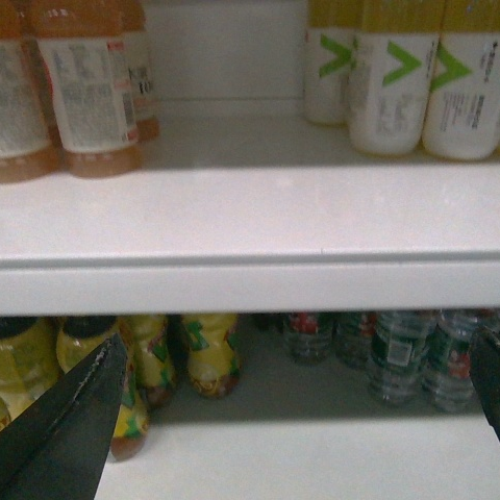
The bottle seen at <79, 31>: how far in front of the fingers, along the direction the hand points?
28 cm.
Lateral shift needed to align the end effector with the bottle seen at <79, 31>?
Just about 14 cm to the left.
